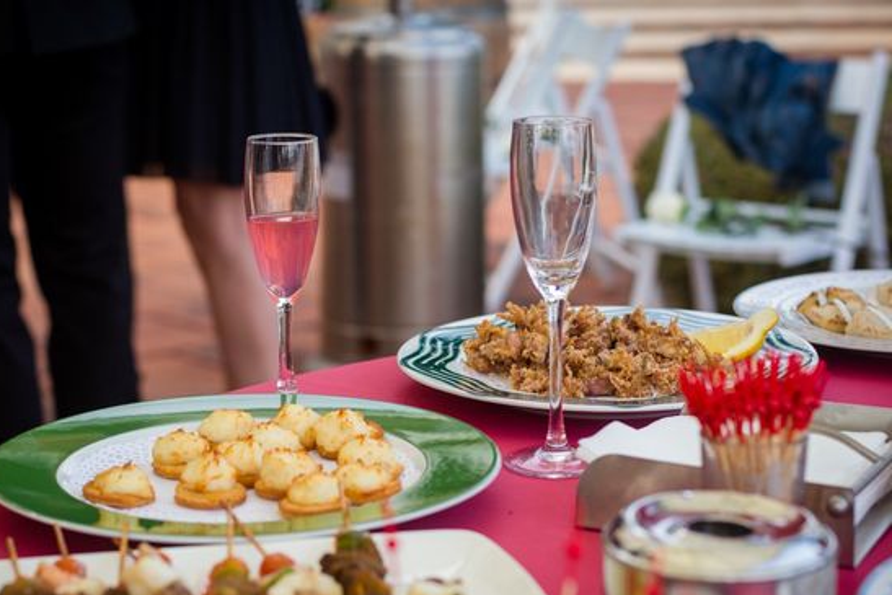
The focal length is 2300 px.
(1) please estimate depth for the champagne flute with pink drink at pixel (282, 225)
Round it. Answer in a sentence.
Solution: I'd say 1.6 metres.
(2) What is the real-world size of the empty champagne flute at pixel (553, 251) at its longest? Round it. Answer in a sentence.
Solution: My estimate is 0.2 metres.
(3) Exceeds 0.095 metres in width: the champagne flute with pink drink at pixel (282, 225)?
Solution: No
